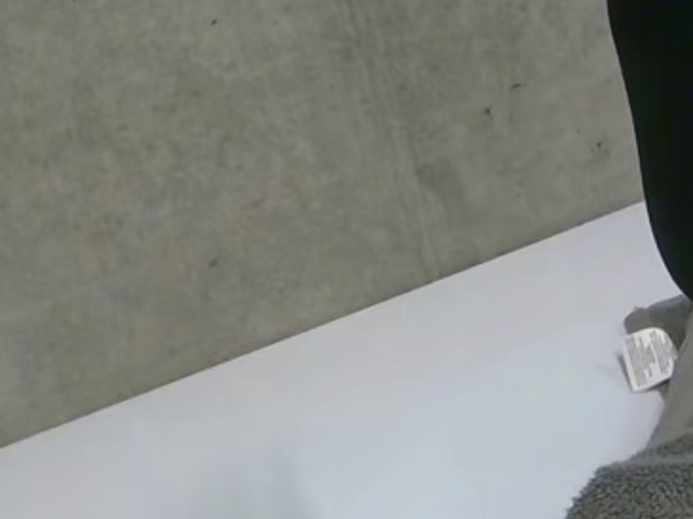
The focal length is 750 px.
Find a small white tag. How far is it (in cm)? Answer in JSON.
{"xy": [648, 350], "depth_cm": 54.9}
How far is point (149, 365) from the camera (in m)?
0.726
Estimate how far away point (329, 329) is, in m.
0.743
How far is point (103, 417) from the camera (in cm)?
70.3
